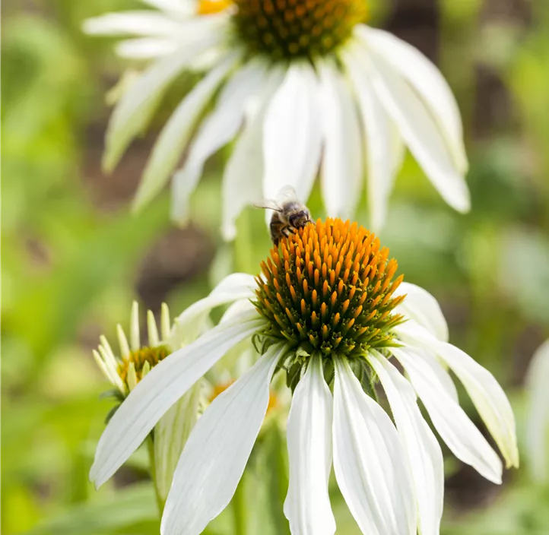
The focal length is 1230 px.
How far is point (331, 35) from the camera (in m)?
0.332
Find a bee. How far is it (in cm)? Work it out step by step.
Position in the image: (286, 214)
Edge pixels: (277, 245), (291, 186)
Apparent size = sqrt((291 - 277)**2 + (245 - 186)**2) = 61 px
Physical size ~ 1.3 cm
Depth = focal length * physical size / apparent size = 1230 * 1.3 / 61 = 26.2 cm
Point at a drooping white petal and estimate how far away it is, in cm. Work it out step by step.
Position in the image: (375, 143)
Edge pixels: (349, 52), (381, 226)
Apparent size = sqrt((381 - 349)**2 + (226 - 52)**2) = 177 px
Physical size ~ 4.6 cm
Depth = focal length * physical size / apparent size = 1230 * 4.6 / 177 = 32.0 cm
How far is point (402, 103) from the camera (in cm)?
31.9
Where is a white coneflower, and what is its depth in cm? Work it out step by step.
Position in the image: (136, 371)
Edge pixels: (133, 303), (165, 499)
Apparent size = sqrt((165 - 133)**2 + (499 - 303)**2) = 199 px
Physical size ~ 3.7 cm
Depth = focal length * physical size / apparent size = 1230 * 3.7 / 199 = 22.9 cm
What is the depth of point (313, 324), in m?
0.238
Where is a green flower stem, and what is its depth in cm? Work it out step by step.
Position in the image: (154, 475)
Edge pixels: (148, 435), (161, 517)
Apparent size = sqrt((161 - 148)**2 + (517 - 435)**2) = 83 px
Physical size ~ 1.6 cm
Depth = focal length * physical size / apparent size = 1230 * 1.6 / 83 = 23.7 cm
